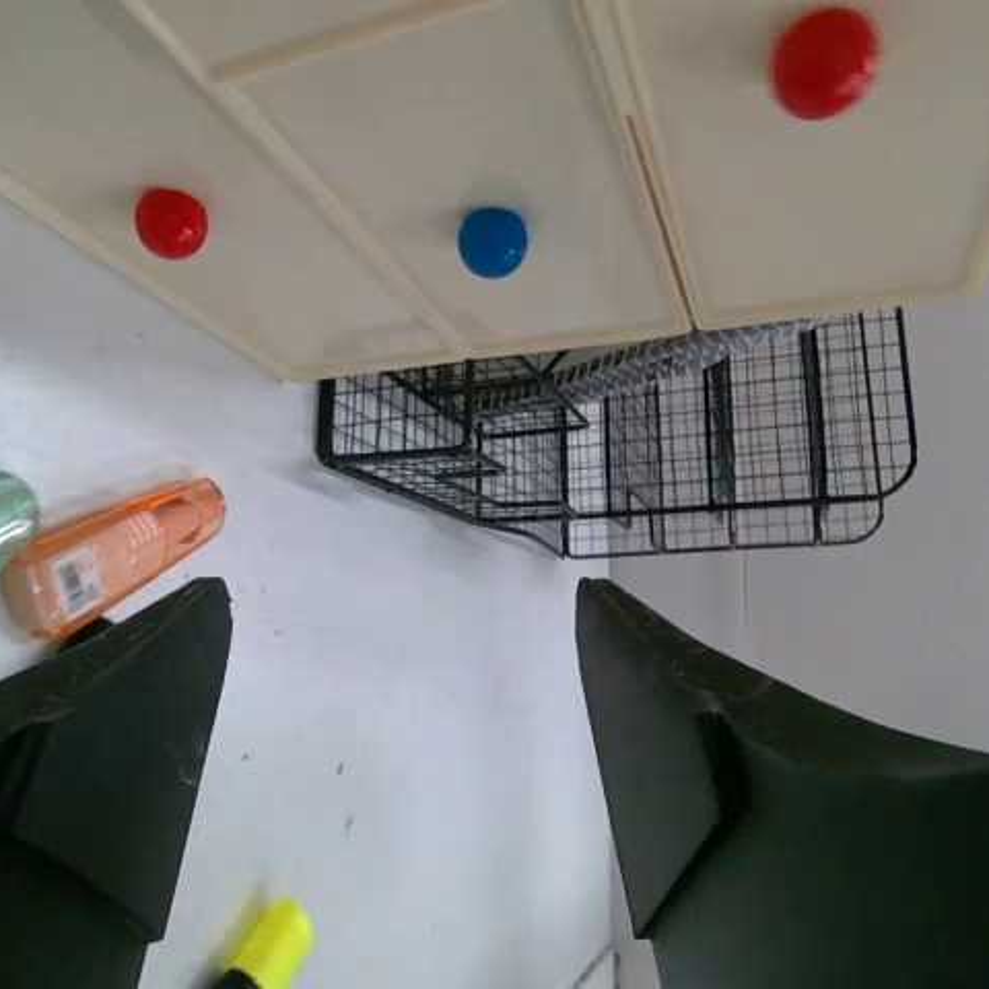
From the camera, how far is the blue knob at [493, 235]? -> 0.213 meters
In order to align with the blue knob at [493, 235], should the arm translate left or right? -> right
Please estimate how far the red knob at [827, 56] lies ahead of the gripper tips along its pointing axis. -> 0.076 meters
